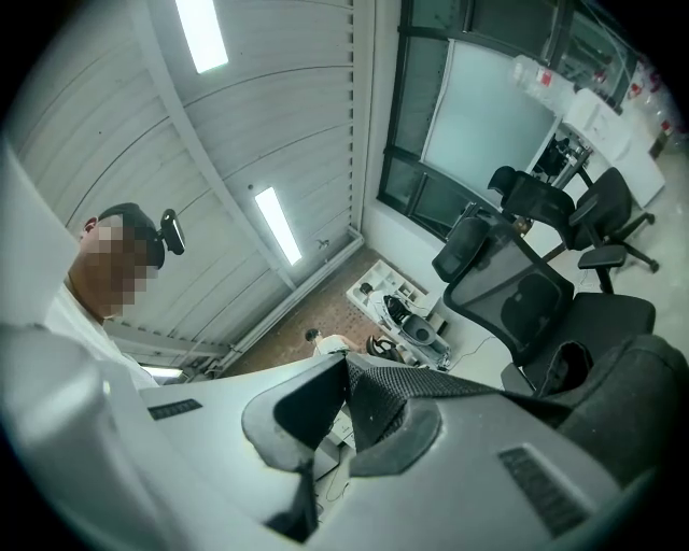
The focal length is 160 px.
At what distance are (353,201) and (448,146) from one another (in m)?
1.838

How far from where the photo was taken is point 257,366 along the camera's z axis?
266.7cm

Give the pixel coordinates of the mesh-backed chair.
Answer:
(533, 305)

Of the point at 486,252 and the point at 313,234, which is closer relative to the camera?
the point at 486,252

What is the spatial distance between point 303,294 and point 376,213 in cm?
205.0

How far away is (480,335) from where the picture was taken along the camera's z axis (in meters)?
1.674

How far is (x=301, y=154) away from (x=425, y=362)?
3410 mm

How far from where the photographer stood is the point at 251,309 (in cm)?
275.3

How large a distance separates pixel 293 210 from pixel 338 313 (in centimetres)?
204.0

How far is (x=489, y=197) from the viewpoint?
1561mm

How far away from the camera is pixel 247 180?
136.7 centimetres

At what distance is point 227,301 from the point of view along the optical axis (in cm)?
218.3

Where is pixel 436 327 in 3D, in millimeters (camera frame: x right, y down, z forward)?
(1756, 1015, 2825)

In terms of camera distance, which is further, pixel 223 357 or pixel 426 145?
pixel 223 357

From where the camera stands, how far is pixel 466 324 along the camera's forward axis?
2.206m

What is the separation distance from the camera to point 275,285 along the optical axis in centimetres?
289.6

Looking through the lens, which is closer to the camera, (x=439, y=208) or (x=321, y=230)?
(x=439, y=208)

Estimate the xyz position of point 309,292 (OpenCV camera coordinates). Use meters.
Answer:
(-0.735, 0.354, 3.305)
